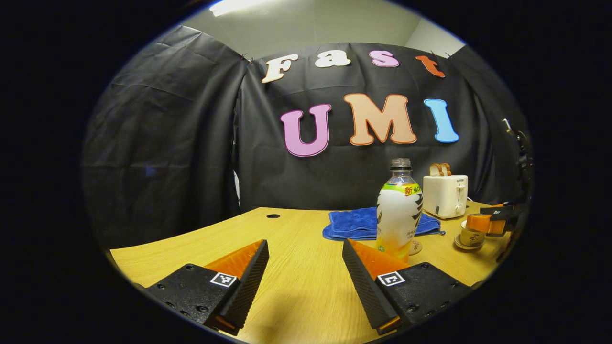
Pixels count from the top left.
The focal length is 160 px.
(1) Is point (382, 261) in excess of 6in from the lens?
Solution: No
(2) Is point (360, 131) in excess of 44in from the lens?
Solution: No
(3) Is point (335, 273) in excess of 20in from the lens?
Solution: No
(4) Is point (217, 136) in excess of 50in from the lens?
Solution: No
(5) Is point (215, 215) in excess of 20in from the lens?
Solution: Yes
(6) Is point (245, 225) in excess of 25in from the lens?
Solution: No
